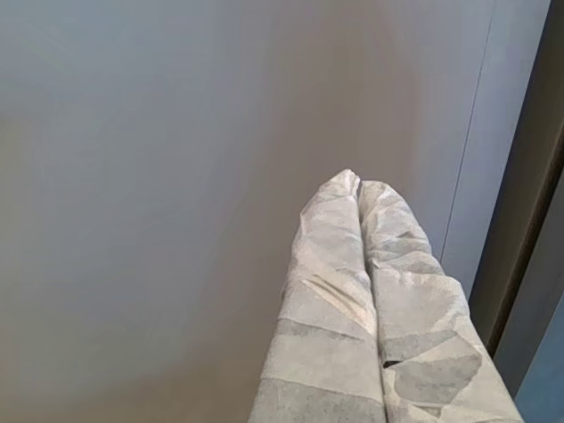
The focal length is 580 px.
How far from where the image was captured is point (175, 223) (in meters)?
0.376

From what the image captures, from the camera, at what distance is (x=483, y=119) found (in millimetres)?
495

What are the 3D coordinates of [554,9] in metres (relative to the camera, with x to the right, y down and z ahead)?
(0.232, -0.172, 0.486)

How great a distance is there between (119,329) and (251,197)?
13.0 centimetres

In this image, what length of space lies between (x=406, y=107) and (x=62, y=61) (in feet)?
0.807

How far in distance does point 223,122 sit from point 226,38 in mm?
51

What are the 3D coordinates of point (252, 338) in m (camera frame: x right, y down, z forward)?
(-0.024, 0.108, 0.489)

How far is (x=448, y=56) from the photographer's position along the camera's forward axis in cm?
42.4

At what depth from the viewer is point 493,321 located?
0.714 metres

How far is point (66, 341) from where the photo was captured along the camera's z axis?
0.386 metres

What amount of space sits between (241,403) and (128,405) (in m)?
0.119

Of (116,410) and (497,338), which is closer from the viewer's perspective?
(116,410)

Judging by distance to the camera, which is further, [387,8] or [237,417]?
[237,417]

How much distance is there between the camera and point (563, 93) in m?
0.515

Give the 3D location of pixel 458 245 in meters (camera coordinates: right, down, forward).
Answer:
(0.184, 0.035, 0.595)

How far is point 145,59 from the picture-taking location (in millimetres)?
304

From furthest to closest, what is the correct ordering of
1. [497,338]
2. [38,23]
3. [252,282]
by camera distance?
[497,338] → [252,282] → [38,23]

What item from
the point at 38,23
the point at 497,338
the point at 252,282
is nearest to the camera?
the point at 38,23

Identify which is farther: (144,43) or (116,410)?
(116,410)

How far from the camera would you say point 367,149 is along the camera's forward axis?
432mm

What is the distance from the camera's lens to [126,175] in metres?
0.337

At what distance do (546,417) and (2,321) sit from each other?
84.8cm

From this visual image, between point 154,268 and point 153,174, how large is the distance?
73mm
